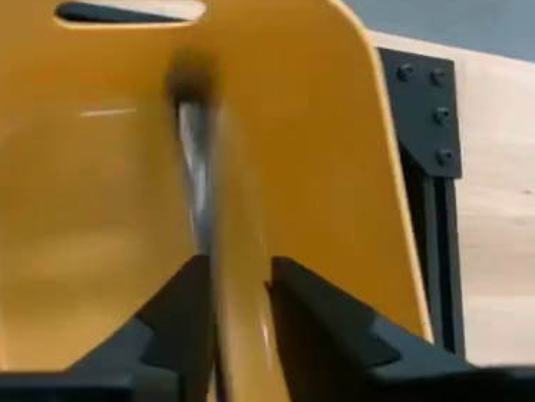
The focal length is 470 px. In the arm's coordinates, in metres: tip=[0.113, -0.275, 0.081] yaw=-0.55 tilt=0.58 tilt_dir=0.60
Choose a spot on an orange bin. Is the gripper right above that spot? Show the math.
Orange bin: at (93, 150)
Going straight down, the gripper lands at: (170, 269)
Offset right in the image ≈ -0.034 m
Offset up in the image ≈ 0.048 m
Image right, in the arm's axes = (cos(yaw), sin(yaw)) = (cos(-0.55), sin(-0.55)) = (0.853, -0.523)
Image up, in the arm's axes = (-sin(yaw), cos(yaw)) = (0.523, 0.853)
Move = offset right × image right + offset up × image up = -0.034 × (0.853, -0.523) + 0.048 × (0.523, 0.853) = (-0.004, 0.059) m
Target = tip + move = (0.113, -0.275) + (-0.004, 0.059) = (0.109, -0.216) m
Length of the move = √((-0.004)² + 0.059²) = 0.059 m
Lined up (within 0.02 m)? 0.059 ≥ 0.02, so no
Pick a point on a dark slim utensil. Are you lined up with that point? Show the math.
Dark slim utensil: at (201, 162)
Going straight down, the gripper lands at: (170, 269)
Offset right in the image ≈ 0.011 m
Offset up in the image ≈ 0.045 m
Image right, in the arm's axes = (cos(yaw), sin(yaw)) = (cos(-0.55), sin(-0.55)) = (0.853, -0.523)
Image up, in the arm's axes = (-sin(yaw), cos(yaw)) = (0.523, 0.853)
Move = offset right × image right + offset up × image up = 0.011 × (0.853, -0.523) + 0.045 × (0.523, 0.853) = (0.033, 0.033) m
Target = tip + move = (0.113, -0.275) + (0.033, 0.033) = (0.146, -0.242) m
Length of the move = √(0.033² + 0.033²) = 0.047 m
Lined up (within 0.02 m)? 0.047 ≥ 0.02, so no
